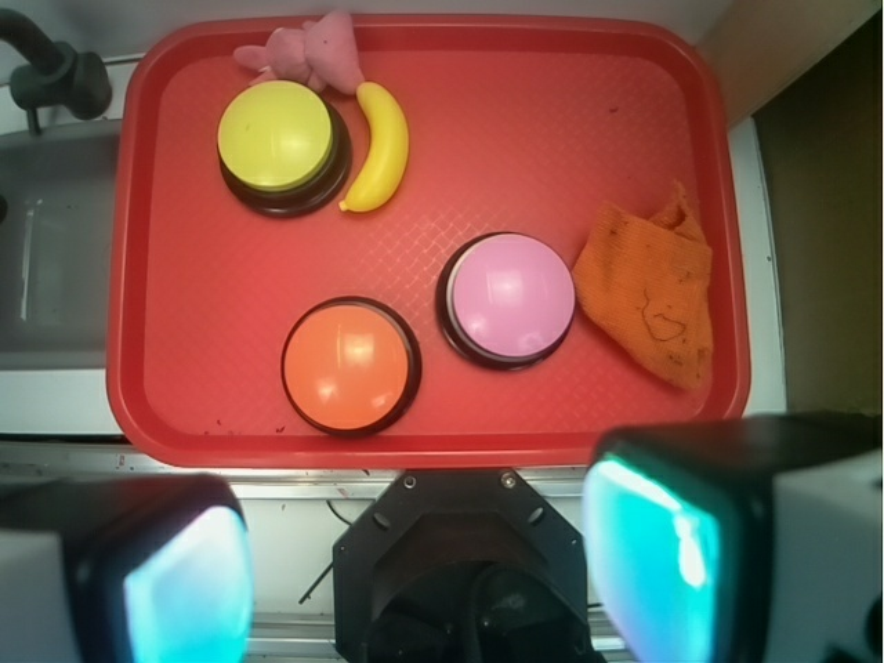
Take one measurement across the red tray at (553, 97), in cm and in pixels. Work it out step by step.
Physical span: about 41.9 cm
Opposite edges: (113, 242), (739, 242)
Apparent span = 739 - 113 = 626 px
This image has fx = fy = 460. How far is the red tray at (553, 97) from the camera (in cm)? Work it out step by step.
Distance from the camera = focal length * physical span / apparent span = 460 * 41.9 / 626 = 30.8 cm
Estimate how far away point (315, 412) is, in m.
0.271
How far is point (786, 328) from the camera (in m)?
0.302
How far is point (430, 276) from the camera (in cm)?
30.6
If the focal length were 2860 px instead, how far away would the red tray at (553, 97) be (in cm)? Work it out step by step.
Distance from the camera = focal length * physical span / apparent span = 2860 * 41.9 / 626 = 191.4 cm
